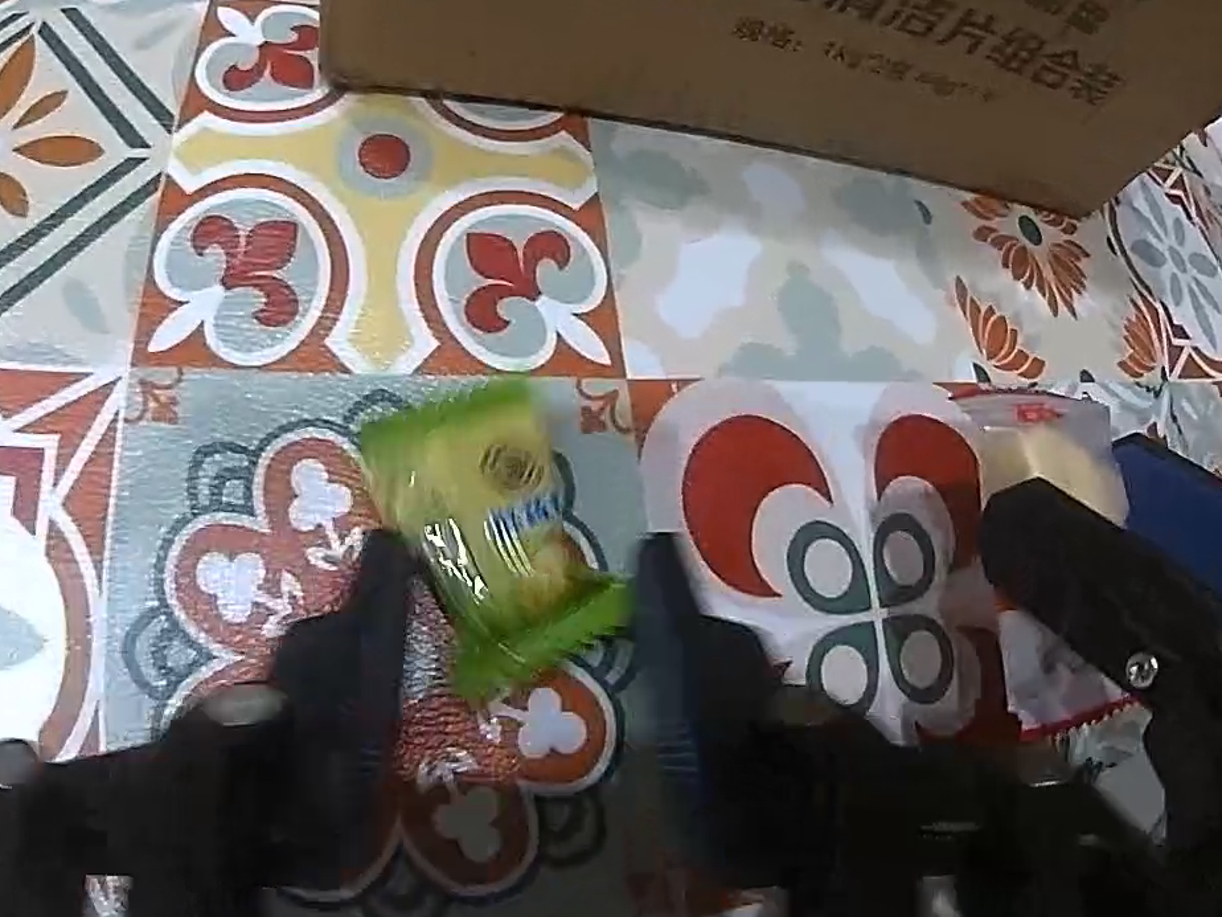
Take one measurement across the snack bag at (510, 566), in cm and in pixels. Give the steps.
Physical size ≈ 4.6 cm
Opposite edges: (437, 400), (553, 663)
Size in pixels = sqrt((553 - 437)^2 + (663 - 400)^2) = 287 px
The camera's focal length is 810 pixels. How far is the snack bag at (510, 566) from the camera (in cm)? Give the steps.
Depth = focal length * physical size / size in pixels = 810 * 4.6 / 287 = 13.0 cm
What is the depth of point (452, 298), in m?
0.15
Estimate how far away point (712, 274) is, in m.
0.17
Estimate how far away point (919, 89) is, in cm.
16.6
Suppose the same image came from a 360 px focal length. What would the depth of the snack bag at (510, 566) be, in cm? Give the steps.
Depth = focal length * physical size / size in pixels = 360 * 4.6 / 287 = 5.8 cm
